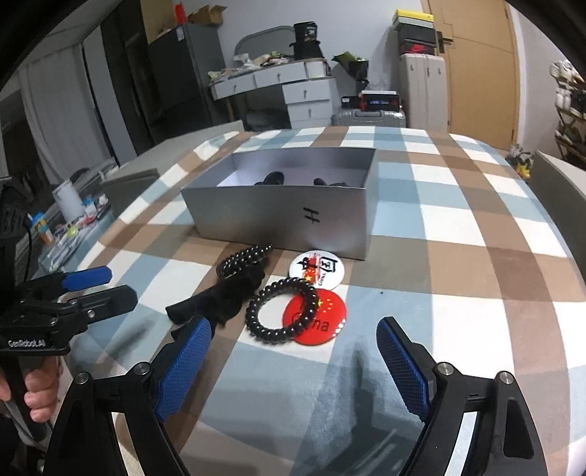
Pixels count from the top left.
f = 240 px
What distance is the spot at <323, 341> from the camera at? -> Approximately 13.5 cm.
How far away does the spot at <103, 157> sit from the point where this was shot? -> The spot at <103, 157> sits about 231.8 cm away.
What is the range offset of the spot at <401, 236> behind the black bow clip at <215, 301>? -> I'd say 4.2 cm.
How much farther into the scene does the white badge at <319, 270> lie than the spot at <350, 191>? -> Estimated 2.4 cm.
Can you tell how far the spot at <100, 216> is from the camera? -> Depth: 71.0 cm.
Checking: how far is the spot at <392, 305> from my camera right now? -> Looks like 14.9 cm.
